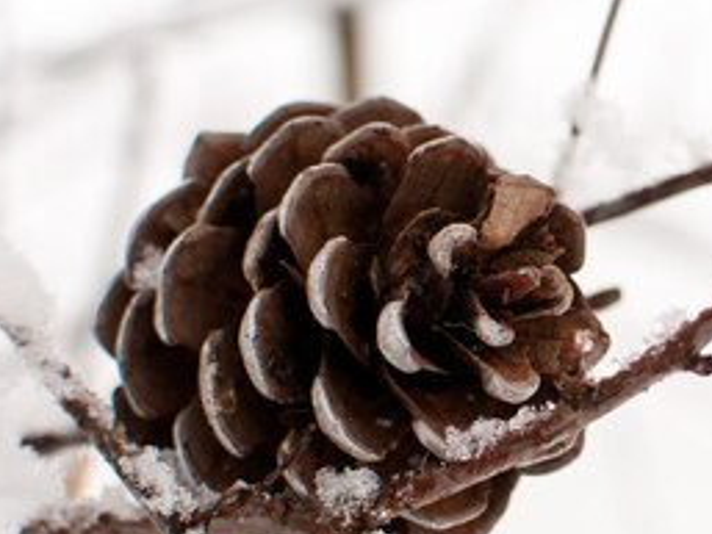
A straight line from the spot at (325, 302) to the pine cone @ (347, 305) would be 0.4 cm long.
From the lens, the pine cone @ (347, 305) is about 27.6 cm away.
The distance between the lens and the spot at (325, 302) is 27.2 cm.
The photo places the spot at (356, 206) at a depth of 28.2 cm.
